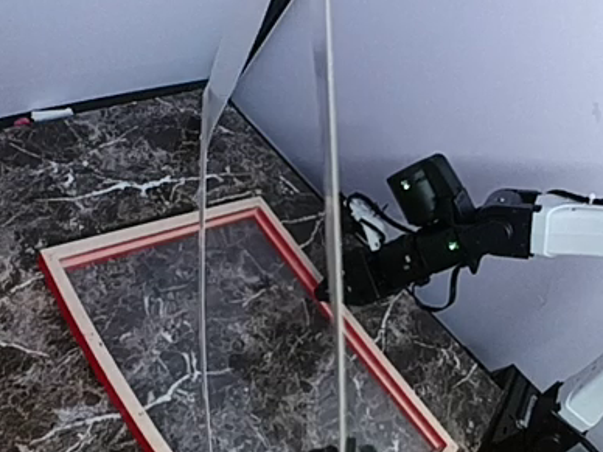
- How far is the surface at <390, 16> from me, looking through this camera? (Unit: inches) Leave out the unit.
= 30.6
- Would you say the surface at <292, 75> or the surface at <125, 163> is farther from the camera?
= surface at <292, 75>
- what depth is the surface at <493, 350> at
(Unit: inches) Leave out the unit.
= 34.1
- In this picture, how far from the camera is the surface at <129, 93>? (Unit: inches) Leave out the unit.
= 30.1
